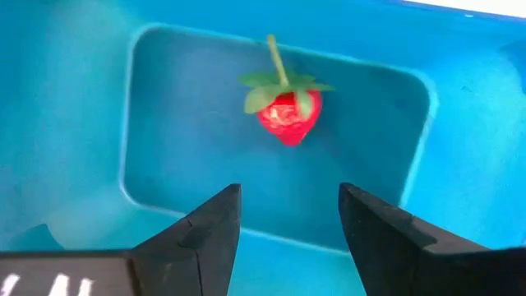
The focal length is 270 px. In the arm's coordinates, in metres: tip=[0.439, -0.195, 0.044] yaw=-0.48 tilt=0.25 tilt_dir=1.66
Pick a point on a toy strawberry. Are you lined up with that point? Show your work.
Toy strawberry: at (286, 117)
Where the gripper would land: (297, 168)
Offset right in the picture ≈ -0.005 m
Offset up in the picture ≈ 0.030 m
Picture right, in the arm's axes = (cos(yaw), sin(yaw)) = (cos(-0.48), sin(-0.48)) = (0.887, -0.462)
Picture up, in the arm's axes = (-sin(yaw), cos(yaw)) = (0.462, 0.887)
Move = offset right × picture right + offset up × picture up = -0.005 × (0.887, -0.462) + 0.030 × (0.462, 0.887) = (0.009, 0.029) m
Goal = tip + move = (0.439, -0.195) + (0.009, 0.029) = (0.448, -0.166) m
Length of the move = √(0.009² + 0.029²) = 0.030 m
Lined up (within 0.02 m)? 0.030 ≥ 0.02, so no
